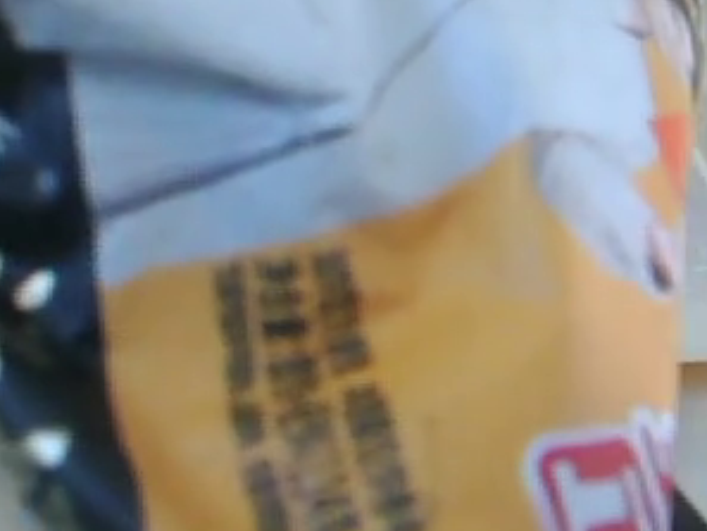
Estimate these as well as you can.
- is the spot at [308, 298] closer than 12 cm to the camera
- Yes
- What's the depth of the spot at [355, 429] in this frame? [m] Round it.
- Approximately 0.07 m.
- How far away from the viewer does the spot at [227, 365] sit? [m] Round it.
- Around 0.07 m.
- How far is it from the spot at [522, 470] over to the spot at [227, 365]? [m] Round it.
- Somewhere around 0.02 m.
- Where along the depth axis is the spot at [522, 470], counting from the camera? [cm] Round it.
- I'd say 7 cm.
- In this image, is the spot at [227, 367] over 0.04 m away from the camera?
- Yes
